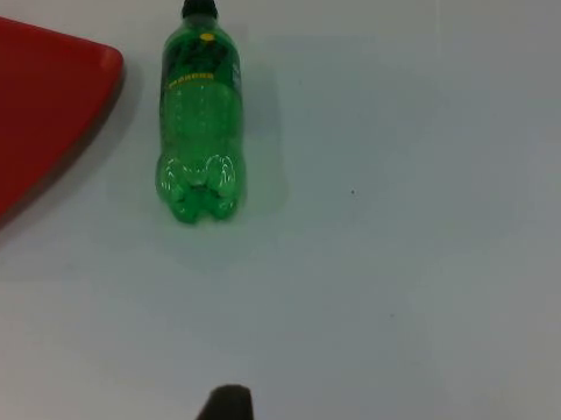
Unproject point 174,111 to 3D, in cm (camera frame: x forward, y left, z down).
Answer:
(52.0, 7.7, -7.2)

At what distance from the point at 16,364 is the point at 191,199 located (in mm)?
154

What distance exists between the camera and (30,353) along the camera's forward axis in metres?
0.442

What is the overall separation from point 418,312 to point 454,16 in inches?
13.75

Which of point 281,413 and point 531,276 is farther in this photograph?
point 531,276

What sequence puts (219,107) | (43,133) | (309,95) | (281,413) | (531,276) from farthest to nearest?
(309,95)
(43,133)
(219,107)
(531,276)
(281,413)

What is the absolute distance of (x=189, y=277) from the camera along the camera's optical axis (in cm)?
48.0

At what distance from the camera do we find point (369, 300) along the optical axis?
46.6cm

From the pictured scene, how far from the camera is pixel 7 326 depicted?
45.6cm

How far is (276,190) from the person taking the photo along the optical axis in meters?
0.536

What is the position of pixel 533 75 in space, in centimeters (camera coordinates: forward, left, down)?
(62.7, -22.0, -11.7)

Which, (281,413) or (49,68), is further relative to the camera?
(49,68)

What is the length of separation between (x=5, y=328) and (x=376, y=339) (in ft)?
0.777

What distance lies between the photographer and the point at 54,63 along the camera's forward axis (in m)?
0.637

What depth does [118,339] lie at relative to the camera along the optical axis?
44.8 cm

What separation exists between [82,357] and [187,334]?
6.6 cm

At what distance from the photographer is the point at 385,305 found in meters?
0.463

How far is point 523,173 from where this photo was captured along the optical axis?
1.787 feet

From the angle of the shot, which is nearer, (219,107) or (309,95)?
(219,107)

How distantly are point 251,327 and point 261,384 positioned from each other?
0.136 feet

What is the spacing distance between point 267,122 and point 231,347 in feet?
0.711

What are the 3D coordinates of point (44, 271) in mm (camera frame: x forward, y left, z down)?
(486, 161, 42)

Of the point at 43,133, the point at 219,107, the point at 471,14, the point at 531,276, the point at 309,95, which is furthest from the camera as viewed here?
the point at 471,14
